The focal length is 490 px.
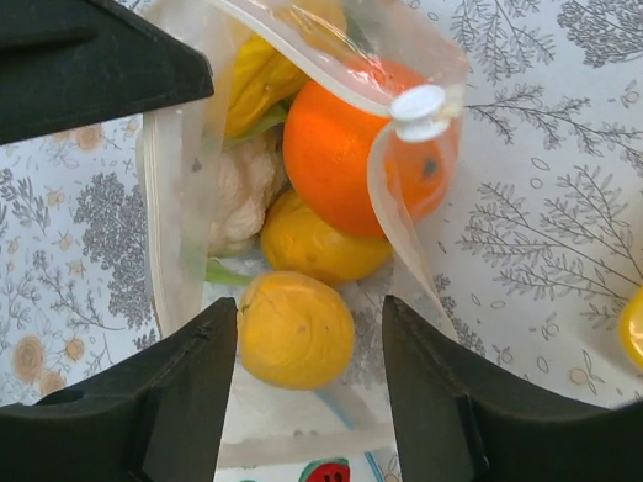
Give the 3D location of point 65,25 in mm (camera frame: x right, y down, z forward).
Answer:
(-69, -58, 129)

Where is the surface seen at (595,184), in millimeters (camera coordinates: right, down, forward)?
(150, -31, 266)

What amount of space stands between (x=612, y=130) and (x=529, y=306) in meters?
0.107

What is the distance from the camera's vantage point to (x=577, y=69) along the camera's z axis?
0.279m

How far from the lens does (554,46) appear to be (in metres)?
0.286

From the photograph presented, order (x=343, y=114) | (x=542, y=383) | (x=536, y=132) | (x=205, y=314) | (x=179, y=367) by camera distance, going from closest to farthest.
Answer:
(x=179, y=367)
(x=205, y=314)
(x=343, y=114)
(x=542, y=383)
(x=536, y=132)

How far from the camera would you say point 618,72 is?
271 millimetres

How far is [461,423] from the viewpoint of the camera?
69 mm

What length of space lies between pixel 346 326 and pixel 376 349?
64mm

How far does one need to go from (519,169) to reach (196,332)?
23.2 cm

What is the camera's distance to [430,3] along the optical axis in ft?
1.056

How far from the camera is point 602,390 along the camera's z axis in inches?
9.76

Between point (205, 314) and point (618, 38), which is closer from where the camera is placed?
point (205, 314)

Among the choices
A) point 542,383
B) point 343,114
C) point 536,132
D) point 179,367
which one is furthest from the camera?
point 536,132

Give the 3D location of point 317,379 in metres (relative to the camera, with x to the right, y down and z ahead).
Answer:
(-0.002, 0.066, 0.232)

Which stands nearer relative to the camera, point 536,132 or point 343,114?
point 343,114

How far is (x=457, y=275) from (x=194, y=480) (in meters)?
0.219

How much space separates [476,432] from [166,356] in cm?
6.0

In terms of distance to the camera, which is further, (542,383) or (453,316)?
(453,316)

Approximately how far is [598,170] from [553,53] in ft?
0.248

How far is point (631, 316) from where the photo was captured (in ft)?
0.651

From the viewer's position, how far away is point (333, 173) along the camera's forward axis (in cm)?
19.3

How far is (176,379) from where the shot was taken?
0.277 ft
